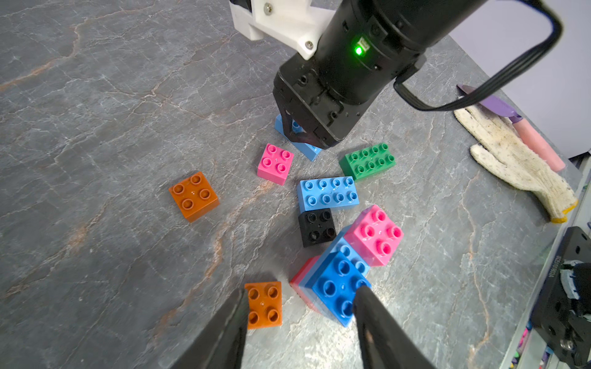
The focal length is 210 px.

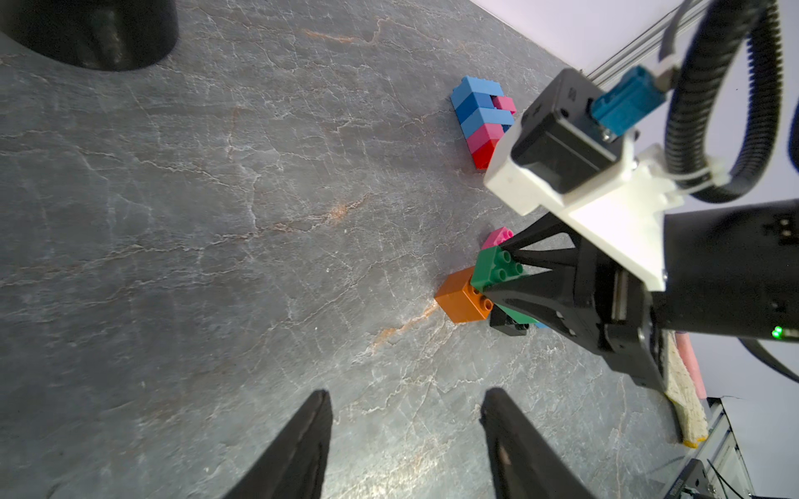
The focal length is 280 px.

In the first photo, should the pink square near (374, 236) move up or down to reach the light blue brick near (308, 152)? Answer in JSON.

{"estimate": "up"}

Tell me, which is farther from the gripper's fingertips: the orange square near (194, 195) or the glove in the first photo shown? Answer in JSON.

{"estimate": "glove"}

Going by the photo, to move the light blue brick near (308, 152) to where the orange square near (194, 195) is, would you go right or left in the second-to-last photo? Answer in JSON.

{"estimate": "left"}

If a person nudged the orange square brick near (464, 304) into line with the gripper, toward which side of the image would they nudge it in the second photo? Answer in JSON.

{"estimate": "left"}

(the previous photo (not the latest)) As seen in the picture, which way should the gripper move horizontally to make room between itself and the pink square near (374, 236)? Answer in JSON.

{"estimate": "left"}

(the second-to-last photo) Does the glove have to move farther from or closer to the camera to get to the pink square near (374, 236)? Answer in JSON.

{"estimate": "closer"}

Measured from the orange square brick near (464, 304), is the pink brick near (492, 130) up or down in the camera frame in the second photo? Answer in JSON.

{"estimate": "up"}

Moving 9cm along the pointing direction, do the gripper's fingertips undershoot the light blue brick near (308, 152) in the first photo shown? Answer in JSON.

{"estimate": true}

